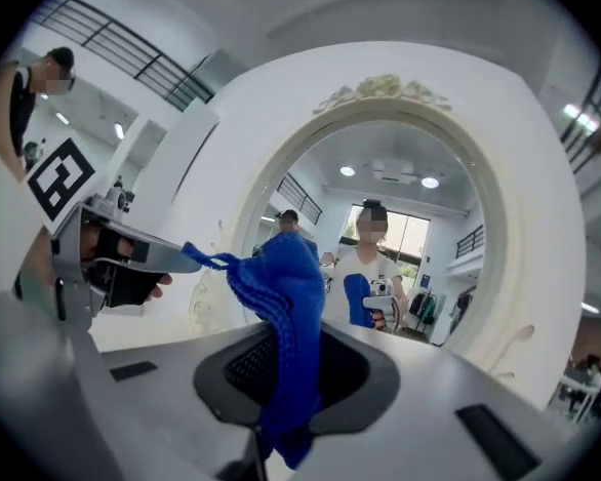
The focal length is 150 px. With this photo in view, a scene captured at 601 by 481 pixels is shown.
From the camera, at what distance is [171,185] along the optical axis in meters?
0.82

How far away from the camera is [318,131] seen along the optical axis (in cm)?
33.0

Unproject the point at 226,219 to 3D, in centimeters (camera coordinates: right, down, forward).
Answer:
(-18.3, -5.0, 36.0)

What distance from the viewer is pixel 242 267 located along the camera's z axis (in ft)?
0.32

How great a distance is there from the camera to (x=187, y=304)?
379 millimetres

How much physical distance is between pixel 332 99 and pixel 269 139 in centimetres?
19.5

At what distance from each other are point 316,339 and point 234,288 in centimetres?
6.1

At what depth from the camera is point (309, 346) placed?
0.253 feet

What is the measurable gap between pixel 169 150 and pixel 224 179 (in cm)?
76.4

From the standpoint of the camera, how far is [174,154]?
765 mm

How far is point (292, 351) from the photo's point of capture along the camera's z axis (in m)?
0.08

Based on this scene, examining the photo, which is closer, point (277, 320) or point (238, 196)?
point (277, 320)

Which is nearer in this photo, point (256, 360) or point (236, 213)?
point (256, 360)

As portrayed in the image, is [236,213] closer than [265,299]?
No

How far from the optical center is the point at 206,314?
31.7 cm

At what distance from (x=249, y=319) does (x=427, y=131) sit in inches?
20.76

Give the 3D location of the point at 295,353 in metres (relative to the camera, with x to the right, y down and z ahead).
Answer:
(-0.003, 0.063, 0.075)

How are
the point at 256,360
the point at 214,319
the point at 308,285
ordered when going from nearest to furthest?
the point at 256,360, the point at 308,285, the point at 214,319

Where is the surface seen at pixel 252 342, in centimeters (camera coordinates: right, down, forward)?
(-2.4, 5.1, 6.8)

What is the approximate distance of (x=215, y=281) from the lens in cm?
32.4

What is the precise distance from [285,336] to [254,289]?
34mm

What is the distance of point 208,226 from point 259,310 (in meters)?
0.41

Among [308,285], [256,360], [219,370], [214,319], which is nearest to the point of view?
[219,370]
